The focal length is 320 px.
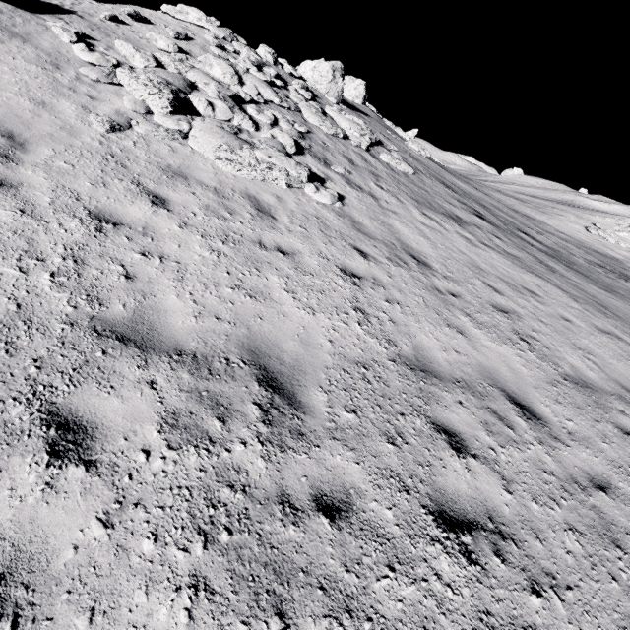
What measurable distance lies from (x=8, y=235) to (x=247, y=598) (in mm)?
4670

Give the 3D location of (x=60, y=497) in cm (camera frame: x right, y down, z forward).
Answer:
(-187, 134, 231)

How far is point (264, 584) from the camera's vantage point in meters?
2.35

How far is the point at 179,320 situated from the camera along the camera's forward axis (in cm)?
393

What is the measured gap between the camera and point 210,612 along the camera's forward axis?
7.02ft

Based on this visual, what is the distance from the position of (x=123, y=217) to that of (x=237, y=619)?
201 inches

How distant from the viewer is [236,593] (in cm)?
226

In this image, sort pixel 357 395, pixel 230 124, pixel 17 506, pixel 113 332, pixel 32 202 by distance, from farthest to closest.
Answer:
1. pixel 230 124
2. pixel 32 202
3. pixel 357 395
4. pixel 113 332
5. pixel 17 506

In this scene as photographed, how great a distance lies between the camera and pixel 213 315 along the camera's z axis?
4.18 meters

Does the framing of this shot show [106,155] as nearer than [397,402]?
No

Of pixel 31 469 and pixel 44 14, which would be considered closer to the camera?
pixel 31 469

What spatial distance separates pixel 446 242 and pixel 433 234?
18.6 inches

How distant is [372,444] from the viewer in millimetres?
3572

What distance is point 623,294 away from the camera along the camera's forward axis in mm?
14180

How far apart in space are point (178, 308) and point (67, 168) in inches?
133

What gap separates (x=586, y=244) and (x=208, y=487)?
41653 mm

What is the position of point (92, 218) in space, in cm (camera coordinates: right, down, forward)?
(-323, -141, 457)

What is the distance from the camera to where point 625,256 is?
34094 mm

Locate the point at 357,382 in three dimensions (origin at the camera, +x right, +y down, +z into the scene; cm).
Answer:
(57, 90, 423)

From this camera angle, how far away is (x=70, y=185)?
4.86 meters

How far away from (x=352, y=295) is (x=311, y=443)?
298 cm

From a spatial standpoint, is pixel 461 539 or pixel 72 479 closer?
pixel 72 479

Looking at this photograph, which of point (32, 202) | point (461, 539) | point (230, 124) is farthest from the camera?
point (230, 124)
